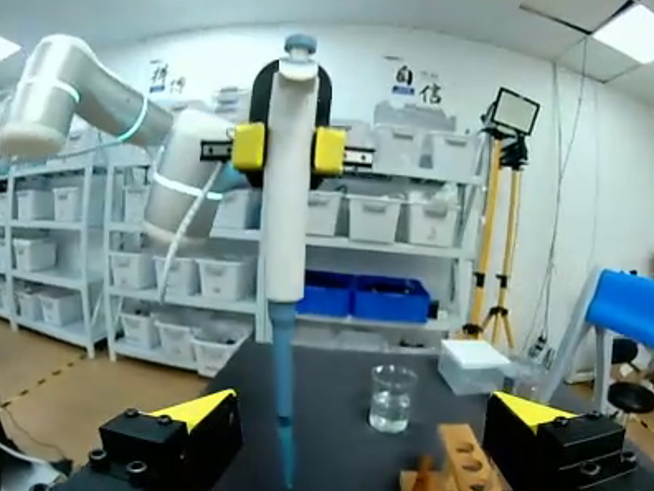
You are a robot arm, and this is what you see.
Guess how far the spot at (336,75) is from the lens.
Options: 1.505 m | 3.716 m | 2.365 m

2.365 m

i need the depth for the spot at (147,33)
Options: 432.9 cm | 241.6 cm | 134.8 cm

241.6 cm

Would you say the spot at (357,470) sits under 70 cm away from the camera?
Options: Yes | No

Yes

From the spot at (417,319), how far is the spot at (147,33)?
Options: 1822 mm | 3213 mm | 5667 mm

3213 mm

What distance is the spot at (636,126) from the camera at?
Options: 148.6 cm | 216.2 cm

216.2 cm

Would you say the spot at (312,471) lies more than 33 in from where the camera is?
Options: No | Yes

No

